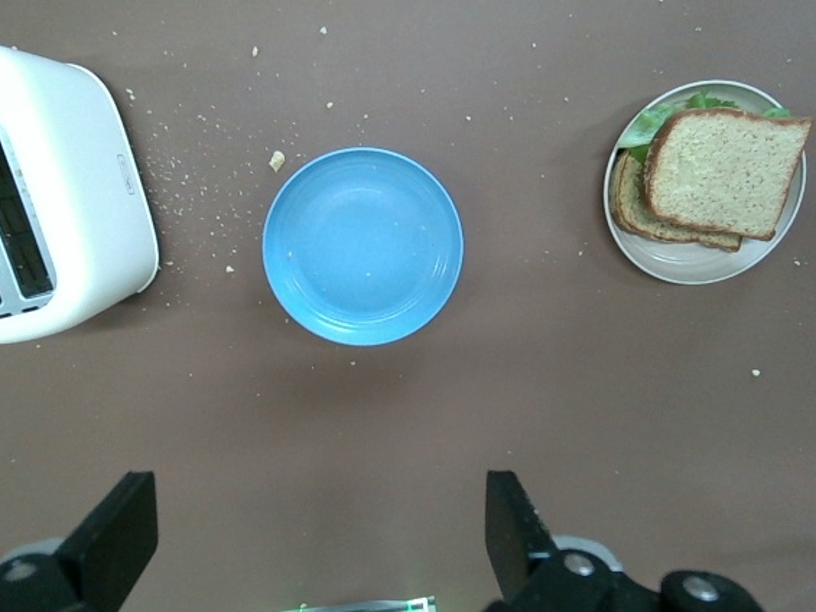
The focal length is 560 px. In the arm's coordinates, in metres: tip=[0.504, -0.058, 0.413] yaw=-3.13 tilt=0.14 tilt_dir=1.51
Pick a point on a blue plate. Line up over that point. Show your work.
Blue plate: pixel (361, 228)
Where the gripper would land: (352, 239)
Offset right in the picture ≈ 0.010 m
Offset up in the picture ≈ 0.012 m
Picture right, in the arm's axes = (cos(yaw), sin(yaw)) = (cos(-3.13), sin(-3.13)) = (-1.000, -0.012)
Picture up, in the arm's axes = (-sin(yaw), cos(yaw)) = (0.012, -1.000)
Move = offset right × picture right + offset up × picture up = 0.010 × (-1.000, -0.012) + 0.012 × (0.012, -1.000) = (-0.010, -0.012) m
Target = tip + move = (0.504, -0.058) + (-0.010, -0.012) = (0.494, -0.070) m
Distance to move = √((-0.010)² + (-0.012)²) = 0.016 m
Lined up to begin with (within 0.02 m)? 0.016 < 0.02, so yes
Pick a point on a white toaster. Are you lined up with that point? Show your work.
White toaster: pixel (22, 214)
Where the gripper would land: (352, 239)
Offset right in the picture ≈ -0.251 m
Offset up in the picture ≈ 0.050 m
Picture right, in the arm's axes = (cos(yaw), sin(yaw)) = (cos(-3.13), sin(-3.13)) = (-1.000, -0.012)
Picture up, in the arm's axes = (-sin(yaw), cos(yaw)) = (0.012, -1.000)
Move = offset right × picture right + offset up × picture up = -0.251 × (-1.000, -0.012) + 0.050 × (0.012, -1.000) = (0.252, -0.047) m
Target = tip + move = (0.504, -0.058) + (0.252, -0.047) = (0.756, -0.105) m
Distance to move = √(0.252² + (-0.047)²) = 0.256 m
Lined up (within 0.02 m)? 0.256 ≥ 0.02, so no
